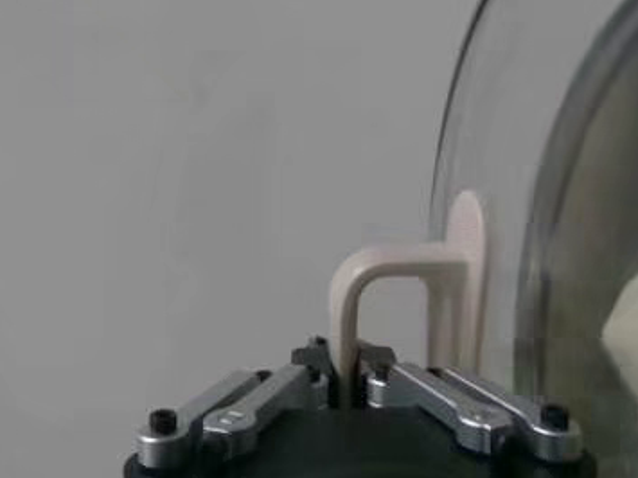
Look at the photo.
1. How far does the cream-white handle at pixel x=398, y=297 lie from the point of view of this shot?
approx. 20.4in
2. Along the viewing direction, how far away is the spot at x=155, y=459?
approx. 6.0in
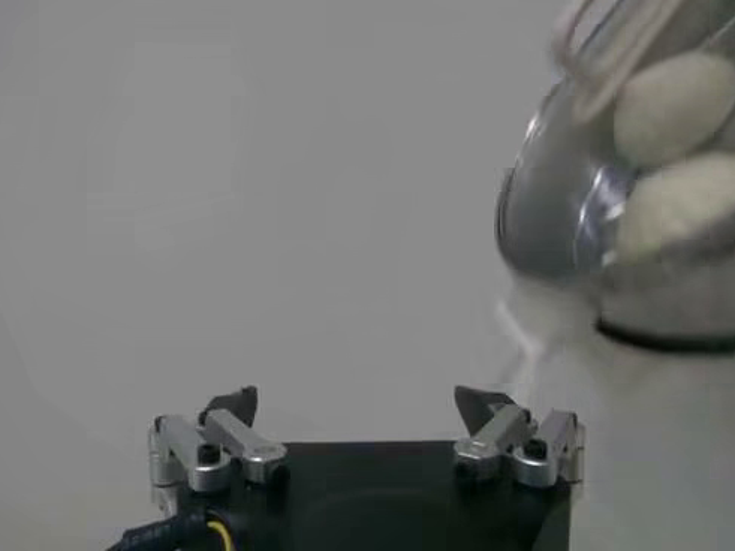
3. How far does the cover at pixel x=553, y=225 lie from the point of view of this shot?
approx. 14.8in
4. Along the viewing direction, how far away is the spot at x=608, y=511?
approx. 16.7in
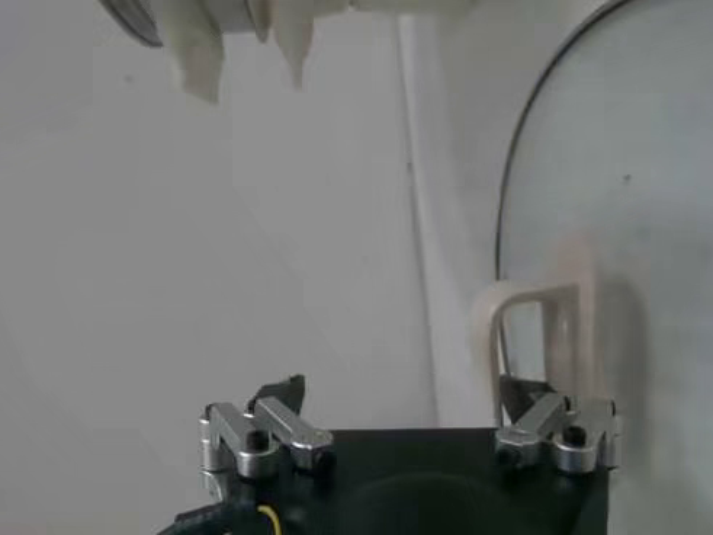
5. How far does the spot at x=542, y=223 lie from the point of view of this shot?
approx. 10.5in
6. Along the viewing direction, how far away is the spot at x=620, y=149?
approx. 7.5in
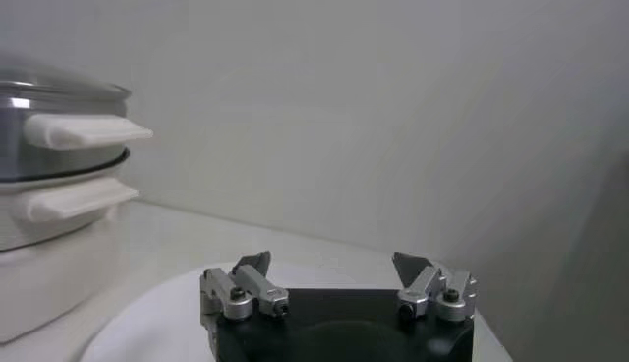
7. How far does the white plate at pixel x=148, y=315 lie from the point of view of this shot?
approx. 12.4in
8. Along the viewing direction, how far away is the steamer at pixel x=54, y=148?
approx. 9.5in
